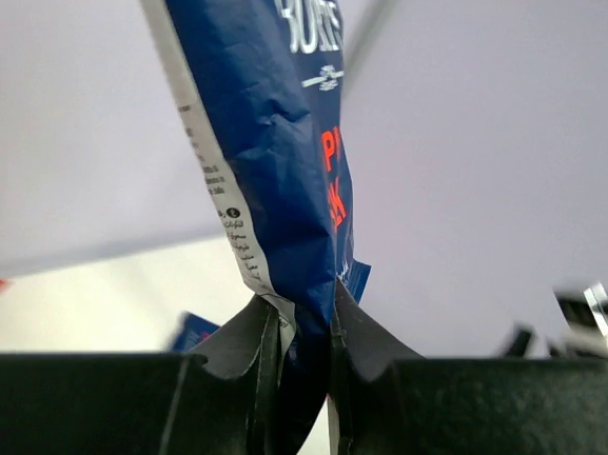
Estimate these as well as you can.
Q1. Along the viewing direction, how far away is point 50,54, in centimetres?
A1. 50.2 cm

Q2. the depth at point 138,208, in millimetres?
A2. 780 mm

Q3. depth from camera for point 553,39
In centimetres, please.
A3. 66.5 cm

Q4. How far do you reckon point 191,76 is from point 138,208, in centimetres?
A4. 76.2 cm

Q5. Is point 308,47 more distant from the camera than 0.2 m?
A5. no

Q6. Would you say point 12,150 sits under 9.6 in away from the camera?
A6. no

